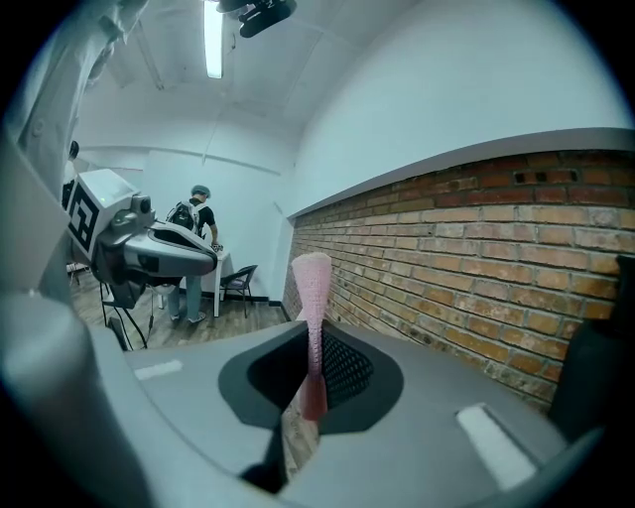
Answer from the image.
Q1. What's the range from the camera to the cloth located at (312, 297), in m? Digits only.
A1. 0.10

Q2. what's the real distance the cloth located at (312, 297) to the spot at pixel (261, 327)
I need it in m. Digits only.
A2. 1.90

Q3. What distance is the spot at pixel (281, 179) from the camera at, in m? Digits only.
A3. 2.29

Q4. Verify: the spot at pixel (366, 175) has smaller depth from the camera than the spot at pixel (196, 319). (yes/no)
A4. yes

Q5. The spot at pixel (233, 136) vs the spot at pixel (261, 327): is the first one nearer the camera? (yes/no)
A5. no

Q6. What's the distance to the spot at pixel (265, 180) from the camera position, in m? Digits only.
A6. 2.19

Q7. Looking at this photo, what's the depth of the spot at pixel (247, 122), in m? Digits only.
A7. 1.94

